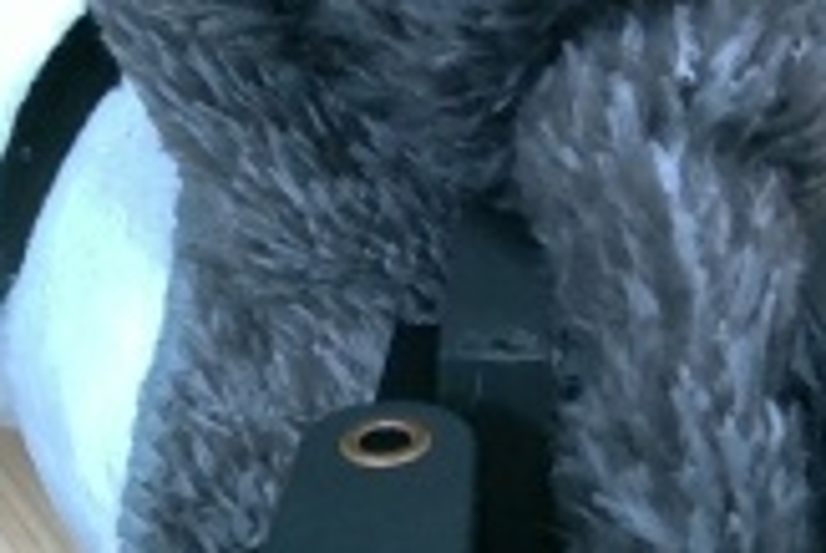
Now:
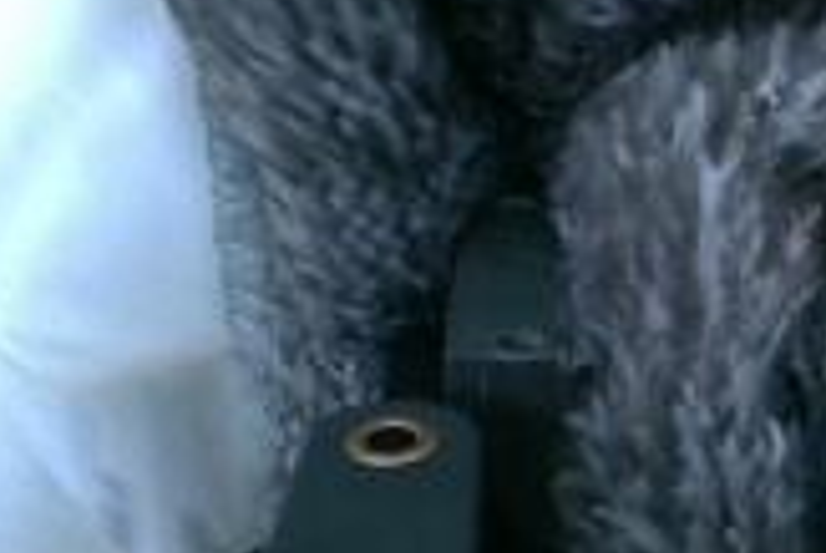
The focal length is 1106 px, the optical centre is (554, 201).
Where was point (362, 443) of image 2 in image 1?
on the gripper
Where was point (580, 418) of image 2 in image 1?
moved
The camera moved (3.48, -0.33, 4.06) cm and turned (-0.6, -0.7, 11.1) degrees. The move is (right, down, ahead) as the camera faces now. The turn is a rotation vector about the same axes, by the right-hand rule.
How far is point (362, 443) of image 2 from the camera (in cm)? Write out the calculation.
Same point in image 1: it moves with the camera, so can't triangulate
Depth ≈ 7.2 cm
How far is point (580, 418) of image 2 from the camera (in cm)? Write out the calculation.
Same point in image 1: it moved, so can't triangulate
Depth ≈ 7.7 cm
